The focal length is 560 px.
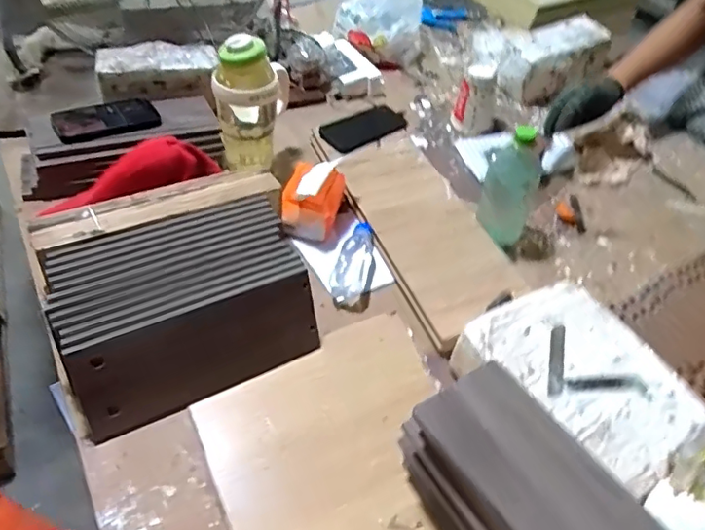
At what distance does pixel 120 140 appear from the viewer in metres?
0.966

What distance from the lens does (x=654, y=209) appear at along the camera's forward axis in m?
1.034

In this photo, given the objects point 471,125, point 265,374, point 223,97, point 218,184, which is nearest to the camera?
point 265,374

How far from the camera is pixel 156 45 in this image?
3.624 ft

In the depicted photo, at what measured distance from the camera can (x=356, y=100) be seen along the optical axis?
4.117ft

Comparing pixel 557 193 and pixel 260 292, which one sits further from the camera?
pixel 557 193

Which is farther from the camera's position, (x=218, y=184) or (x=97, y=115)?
(x=97, y=115)

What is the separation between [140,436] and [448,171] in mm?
741

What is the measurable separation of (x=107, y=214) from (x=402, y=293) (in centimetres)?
43.9

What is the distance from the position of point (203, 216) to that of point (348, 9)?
0.739 metres

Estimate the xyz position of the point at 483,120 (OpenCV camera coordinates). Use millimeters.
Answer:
(276, -305, 1178)

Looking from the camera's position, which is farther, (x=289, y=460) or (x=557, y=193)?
(x=557, y=193)

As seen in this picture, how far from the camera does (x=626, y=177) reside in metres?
1.074

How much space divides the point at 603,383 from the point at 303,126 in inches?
31.71

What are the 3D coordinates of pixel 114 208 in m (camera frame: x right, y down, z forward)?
(-0.335, -0.080, 0.787)

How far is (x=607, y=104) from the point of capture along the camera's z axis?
3.400ft

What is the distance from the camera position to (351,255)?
88.0 cm

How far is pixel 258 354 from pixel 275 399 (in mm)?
64

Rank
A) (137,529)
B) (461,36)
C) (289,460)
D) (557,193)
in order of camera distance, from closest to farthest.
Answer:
(137,529)
(289,460)
(557,193)
(461,36)

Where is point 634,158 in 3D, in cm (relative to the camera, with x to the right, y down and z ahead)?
(55.1, -20.9, 109.3)

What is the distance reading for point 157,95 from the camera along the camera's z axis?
43.92 inches

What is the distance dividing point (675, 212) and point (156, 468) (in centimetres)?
96.0

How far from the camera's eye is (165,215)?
2.576ft
